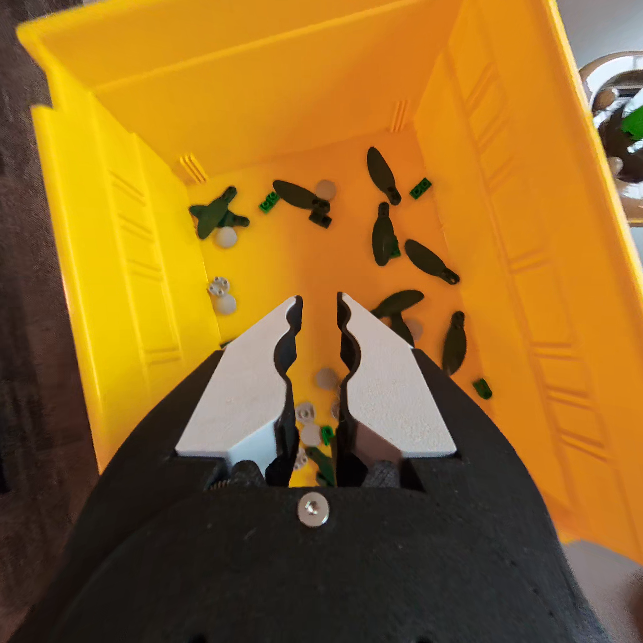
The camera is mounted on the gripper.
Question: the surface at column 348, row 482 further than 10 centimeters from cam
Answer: yes

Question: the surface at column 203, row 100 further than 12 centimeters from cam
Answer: yes

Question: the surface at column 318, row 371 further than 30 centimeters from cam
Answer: no

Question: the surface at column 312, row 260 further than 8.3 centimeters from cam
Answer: yes

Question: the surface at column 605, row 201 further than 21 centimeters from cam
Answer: no

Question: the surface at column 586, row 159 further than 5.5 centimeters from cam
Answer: yes

